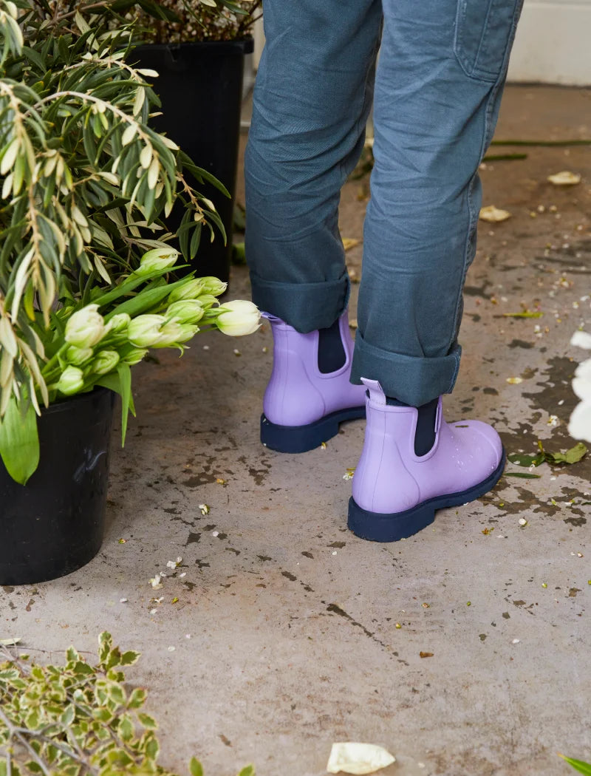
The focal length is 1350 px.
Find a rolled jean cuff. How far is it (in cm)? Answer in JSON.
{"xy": [405, 372], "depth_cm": 187.5}
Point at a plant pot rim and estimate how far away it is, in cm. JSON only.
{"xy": [203, 44], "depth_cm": 233.9}
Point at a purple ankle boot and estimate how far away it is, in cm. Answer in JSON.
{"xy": [413, 476], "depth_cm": 197.1}
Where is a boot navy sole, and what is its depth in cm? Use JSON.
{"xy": [414, 514], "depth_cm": 197.9}
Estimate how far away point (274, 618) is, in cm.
182.4
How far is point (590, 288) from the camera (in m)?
2.75
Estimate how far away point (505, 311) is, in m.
2.65
